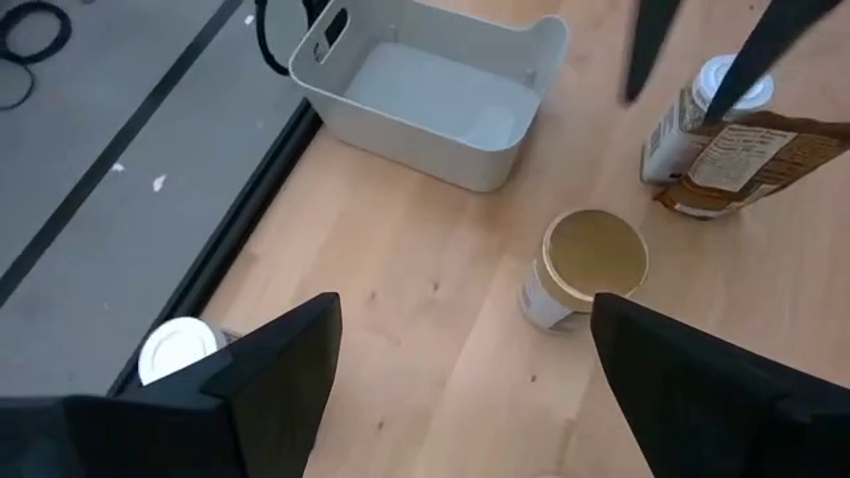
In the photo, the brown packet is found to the right of the gripper.
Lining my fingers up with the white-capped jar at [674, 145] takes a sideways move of 17.0 cm right.
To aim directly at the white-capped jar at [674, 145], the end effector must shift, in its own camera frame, up.
